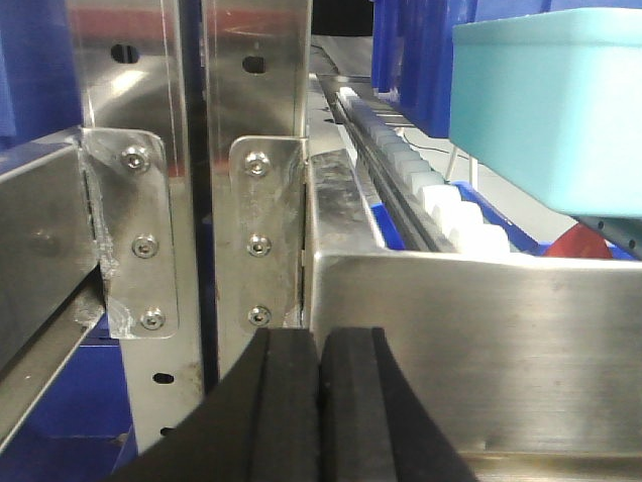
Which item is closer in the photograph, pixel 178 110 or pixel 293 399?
pixel 293 399

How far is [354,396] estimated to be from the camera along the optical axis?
83 millimetres

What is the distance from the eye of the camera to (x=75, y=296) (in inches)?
10.61

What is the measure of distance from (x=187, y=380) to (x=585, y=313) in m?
0.239

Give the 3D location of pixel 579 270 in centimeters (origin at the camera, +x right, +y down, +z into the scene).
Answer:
(8.1, 0.9, 16.0)

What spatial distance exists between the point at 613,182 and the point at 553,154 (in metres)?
0.033

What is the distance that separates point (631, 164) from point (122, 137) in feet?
0.856

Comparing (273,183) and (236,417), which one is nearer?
(236,417)

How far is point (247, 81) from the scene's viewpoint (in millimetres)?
239

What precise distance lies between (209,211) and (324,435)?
21.1 centimetres

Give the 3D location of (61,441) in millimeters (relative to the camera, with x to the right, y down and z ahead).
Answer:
(-445, 342, 867)

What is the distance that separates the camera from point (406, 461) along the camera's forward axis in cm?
7.1

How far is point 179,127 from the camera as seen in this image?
0.804 feet

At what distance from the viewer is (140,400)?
0.329m

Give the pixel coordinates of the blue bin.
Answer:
(428, 74)

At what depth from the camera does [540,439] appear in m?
0.177

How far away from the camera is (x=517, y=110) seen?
0.324m

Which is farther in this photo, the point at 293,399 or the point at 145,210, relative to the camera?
the point at 145,210
